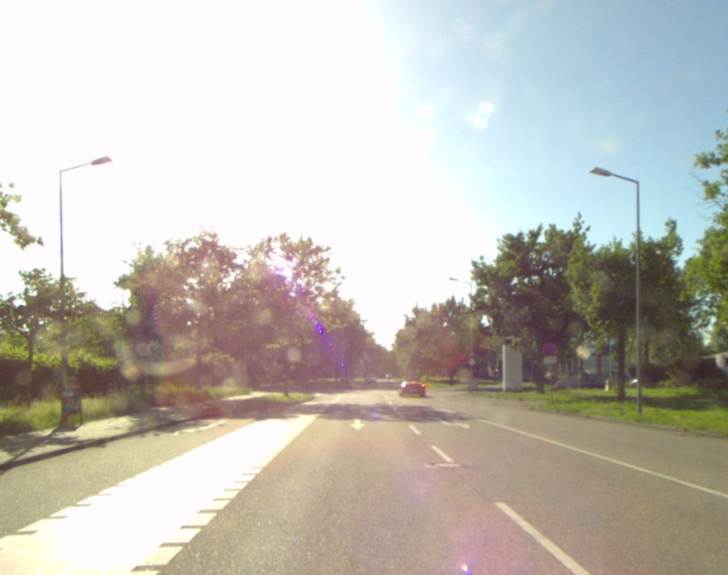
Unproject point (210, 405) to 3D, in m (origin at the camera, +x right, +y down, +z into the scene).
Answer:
(-8.23, 6.35, 32.69)

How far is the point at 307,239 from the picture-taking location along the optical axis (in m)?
41.5

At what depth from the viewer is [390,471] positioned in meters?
10.4

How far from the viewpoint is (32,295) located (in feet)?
75.7

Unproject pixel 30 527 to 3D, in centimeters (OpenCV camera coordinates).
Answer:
(-398, 286, 703)

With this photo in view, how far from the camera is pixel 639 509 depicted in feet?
24.2

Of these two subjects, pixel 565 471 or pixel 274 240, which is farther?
pixel 274 240

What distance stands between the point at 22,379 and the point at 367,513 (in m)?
23.2

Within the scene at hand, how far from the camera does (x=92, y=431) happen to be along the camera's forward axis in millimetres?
18647

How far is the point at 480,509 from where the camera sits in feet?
23.7

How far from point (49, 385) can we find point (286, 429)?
14.5 m

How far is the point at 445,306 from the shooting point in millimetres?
73920

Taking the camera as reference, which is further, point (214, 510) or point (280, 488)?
point (280, 488)

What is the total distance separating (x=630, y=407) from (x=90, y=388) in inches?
1038

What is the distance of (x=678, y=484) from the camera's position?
9197mm

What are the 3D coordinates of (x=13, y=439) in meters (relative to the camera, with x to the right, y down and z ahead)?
(-9.47, 4.12, 16.26)

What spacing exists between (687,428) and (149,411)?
21267 mm

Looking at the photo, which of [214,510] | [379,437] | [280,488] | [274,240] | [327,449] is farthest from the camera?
[274,240]

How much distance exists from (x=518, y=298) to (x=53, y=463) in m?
29.3

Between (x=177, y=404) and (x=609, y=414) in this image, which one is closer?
(x=609, y=414)

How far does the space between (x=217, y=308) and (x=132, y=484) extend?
3473cm

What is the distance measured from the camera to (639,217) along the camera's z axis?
877 inches

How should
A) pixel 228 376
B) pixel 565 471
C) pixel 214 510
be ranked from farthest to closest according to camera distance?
pixel 228 376 > pixel 565 471 > pixel 214 510
